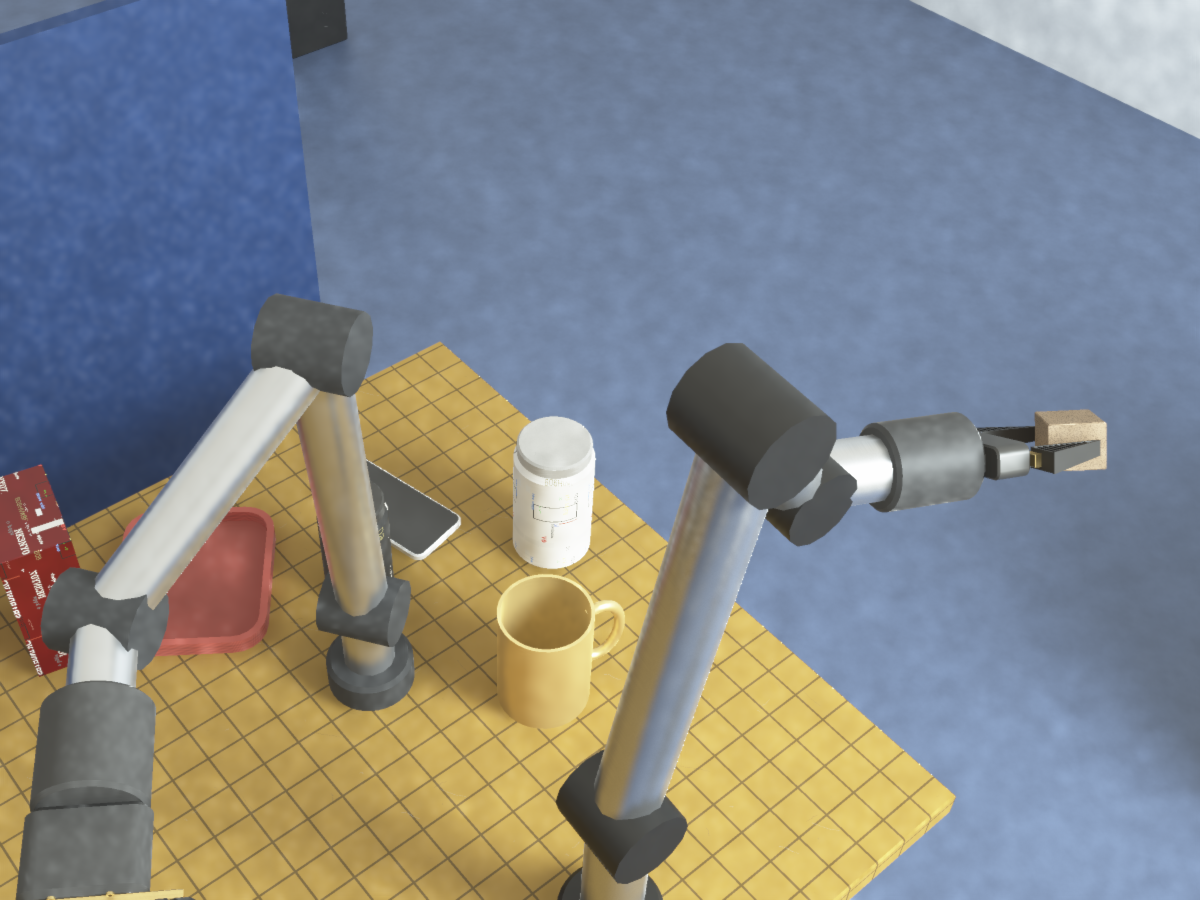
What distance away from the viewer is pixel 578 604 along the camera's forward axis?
128.1 centimetres

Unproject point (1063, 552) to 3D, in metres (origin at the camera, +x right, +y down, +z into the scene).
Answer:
(0.737, 0.163, 2.309)

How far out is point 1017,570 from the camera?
7.472ft

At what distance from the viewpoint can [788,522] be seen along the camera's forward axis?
1.020 m

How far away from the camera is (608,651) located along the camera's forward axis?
132.4 centimetres

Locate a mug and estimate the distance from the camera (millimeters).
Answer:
(548,674), 1239 millimeters

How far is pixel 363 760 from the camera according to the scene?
1267 millimetres

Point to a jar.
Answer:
(553, 492)

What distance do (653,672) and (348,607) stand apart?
38.4cm

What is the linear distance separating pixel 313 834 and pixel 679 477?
125.6 centimetres

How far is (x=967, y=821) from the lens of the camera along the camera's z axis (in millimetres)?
1961

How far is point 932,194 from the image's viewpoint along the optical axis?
2.977 meters

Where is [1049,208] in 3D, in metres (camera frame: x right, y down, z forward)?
(0.917, -0.493, 2.962)

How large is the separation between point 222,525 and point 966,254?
1832mm

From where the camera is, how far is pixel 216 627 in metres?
1.355

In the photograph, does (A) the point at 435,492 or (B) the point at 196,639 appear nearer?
(B) the point at 196,639

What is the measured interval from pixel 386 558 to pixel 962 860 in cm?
98.5

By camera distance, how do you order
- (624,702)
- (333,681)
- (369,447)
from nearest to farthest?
(624,702) < (333,681) < (369,447)

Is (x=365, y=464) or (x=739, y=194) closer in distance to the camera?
(x=365, y=464)
